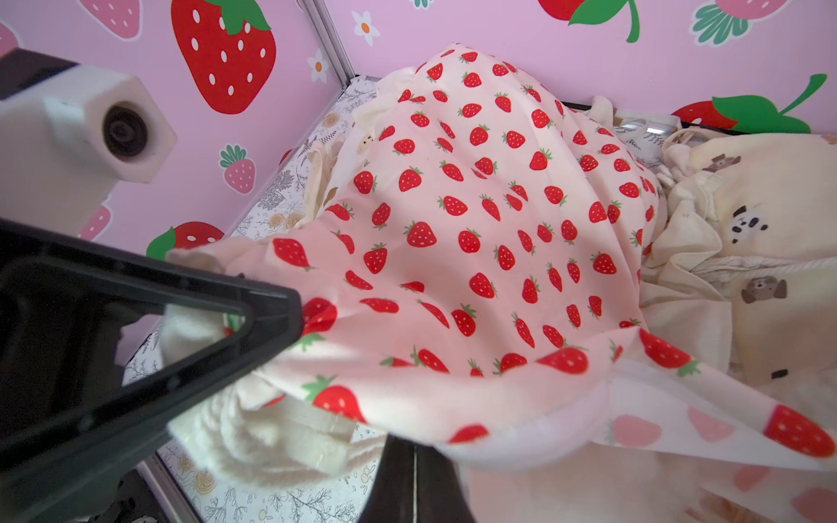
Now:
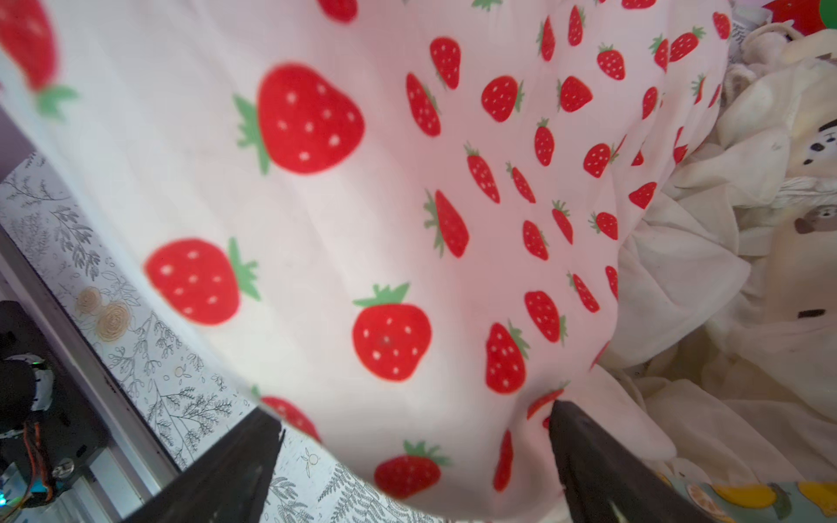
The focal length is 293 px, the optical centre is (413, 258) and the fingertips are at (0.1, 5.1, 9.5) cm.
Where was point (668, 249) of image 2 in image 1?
[664, 322]
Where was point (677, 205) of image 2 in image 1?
[654, 285]
